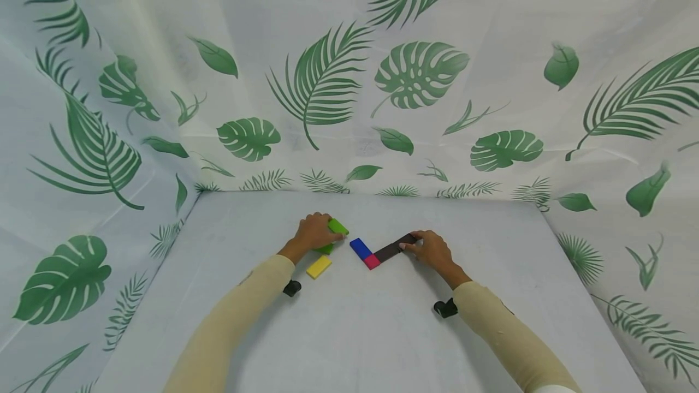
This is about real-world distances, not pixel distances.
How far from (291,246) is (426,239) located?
0.31m

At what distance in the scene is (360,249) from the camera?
26.16 inches

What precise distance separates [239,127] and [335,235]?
352mm

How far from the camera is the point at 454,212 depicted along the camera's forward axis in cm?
75.9

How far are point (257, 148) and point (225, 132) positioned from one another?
8.4cm

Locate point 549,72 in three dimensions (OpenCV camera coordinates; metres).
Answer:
(0.348, -0.227, 0.435)

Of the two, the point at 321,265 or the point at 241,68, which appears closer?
the point at 241,68

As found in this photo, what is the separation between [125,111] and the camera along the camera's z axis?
0.47 metres

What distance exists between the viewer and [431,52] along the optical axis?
0.43m

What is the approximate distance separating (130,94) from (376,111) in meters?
0.43

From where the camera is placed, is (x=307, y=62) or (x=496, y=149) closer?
(x=307, y=62)

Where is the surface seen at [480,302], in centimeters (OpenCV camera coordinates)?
(24.5, 20.3, 45.5)

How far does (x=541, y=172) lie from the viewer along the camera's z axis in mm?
674

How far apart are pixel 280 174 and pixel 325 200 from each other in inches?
6.22

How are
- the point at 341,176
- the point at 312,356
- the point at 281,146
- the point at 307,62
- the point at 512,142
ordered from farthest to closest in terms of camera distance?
1. the point at 341,176
2. the point at 281,146
3. the point at 512,142
4. the point at 312,356
5. the point at 307,62

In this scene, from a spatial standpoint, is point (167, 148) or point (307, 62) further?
point (167, 148)

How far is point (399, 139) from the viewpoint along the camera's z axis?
1.936ft

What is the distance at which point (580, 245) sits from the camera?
0.64 metres

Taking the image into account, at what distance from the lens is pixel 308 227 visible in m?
0.60

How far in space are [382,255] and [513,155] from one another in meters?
0.39

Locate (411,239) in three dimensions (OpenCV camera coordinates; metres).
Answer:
(0.189, 0.122, 0.680)

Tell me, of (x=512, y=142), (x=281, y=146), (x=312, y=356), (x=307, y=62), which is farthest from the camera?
(x=281, y=146)

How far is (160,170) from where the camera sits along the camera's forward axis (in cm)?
57.2
